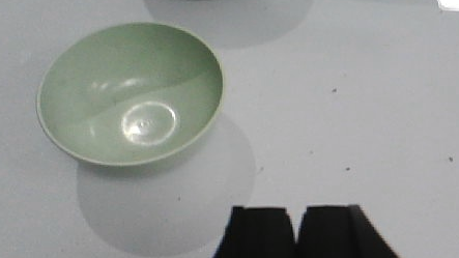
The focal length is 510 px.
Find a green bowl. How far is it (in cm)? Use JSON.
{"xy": [132, 92], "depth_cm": 45.3}
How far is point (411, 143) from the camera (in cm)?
43.7
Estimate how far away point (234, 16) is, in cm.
51.2
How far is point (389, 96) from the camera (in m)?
0.465
